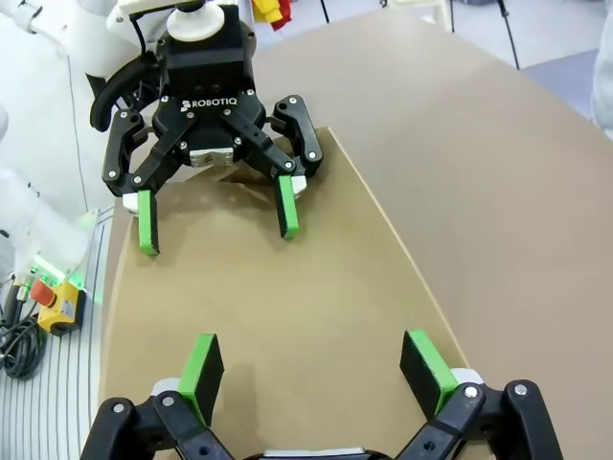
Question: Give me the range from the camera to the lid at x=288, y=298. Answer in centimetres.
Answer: 18.0 centimetres.

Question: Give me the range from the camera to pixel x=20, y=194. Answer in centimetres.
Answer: 47.2 centimetres.

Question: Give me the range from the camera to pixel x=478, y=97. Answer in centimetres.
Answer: 35.9 centimetres.

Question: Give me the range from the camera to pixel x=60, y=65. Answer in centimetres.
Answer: 108.3 centimetres.

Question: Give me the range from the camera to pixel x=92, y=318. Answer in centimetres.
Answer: 51.6 centimetres.

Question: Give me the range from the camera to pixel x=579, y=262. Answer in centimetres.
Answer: 21.2 centimetres.

